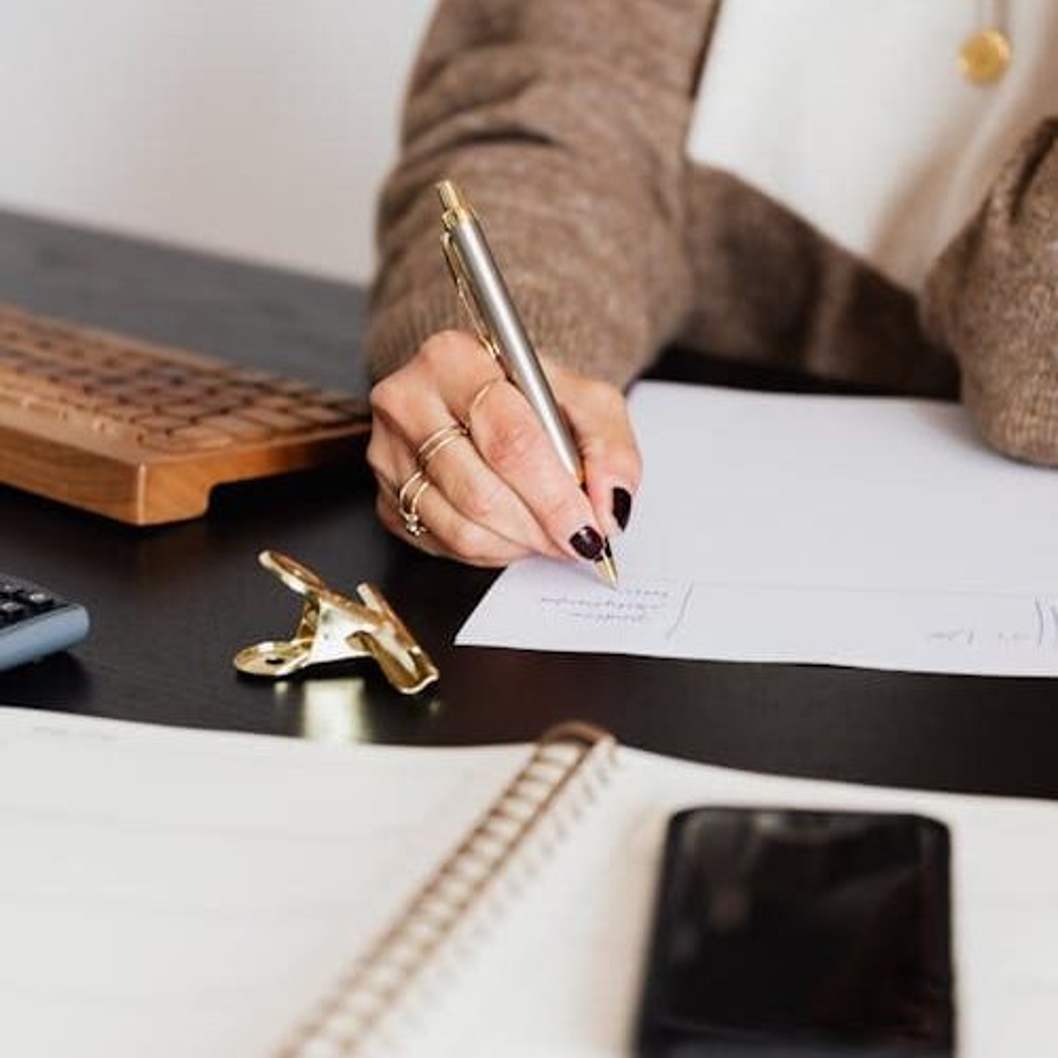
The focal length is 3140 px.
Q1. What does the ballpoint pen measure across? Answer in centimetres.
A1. 1.3 cm.

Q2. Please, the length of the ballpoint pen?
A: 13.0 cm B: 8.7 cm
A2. A

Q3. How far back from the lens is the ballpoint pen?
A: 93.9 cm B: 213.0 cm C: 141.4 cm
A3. A

